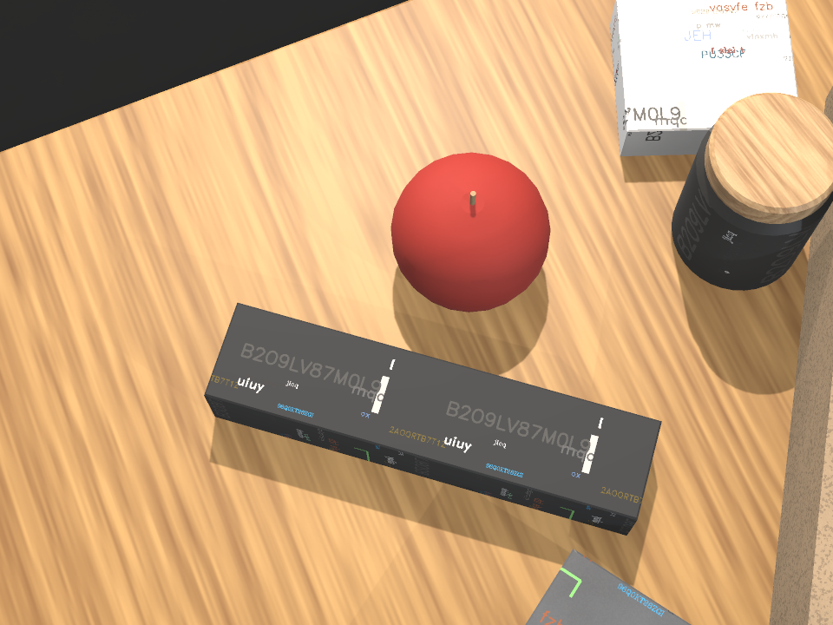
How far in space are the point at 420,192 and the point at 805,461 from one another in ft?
0.685

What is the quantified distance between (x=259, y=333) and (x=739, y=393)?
0.229 metres

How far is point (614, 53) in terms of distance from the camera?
29.27 inches

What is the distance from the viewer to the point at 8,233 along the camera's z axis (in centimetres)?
72.3

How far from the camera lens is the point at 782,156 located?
628 millimetres

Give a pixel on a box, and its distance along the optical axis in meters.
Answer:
(693, 67), 0.718 meters

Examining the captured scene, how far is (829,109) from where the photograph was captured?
0.729 meters

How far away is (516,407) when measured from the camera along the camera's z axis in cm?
65.1

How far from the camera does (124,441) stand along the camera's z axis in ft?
2.252

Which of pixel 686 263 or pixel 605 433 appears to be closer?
pixel 605 433

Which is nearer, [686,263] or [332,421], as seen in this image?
[332,421]

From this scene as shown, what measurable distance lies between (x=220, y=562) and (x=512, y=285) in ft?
0.604

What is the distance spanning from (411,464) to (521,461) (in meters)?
0.052

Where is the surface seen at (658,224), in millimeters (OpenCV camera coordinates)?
(120, -44, 721)

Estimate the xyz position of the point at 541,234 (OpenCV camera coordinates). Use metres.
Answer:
(0.057, -0.036, 0.665)

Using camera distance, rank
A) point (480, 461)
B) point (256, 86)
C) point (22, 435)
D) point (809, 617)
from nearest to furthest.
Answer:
point (809, 617), point (480, 461), point (22, 435), point (256, 86)

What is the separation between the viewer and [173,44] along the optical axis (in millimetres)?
1364

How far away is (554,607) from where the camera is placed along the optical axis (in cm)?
61.7
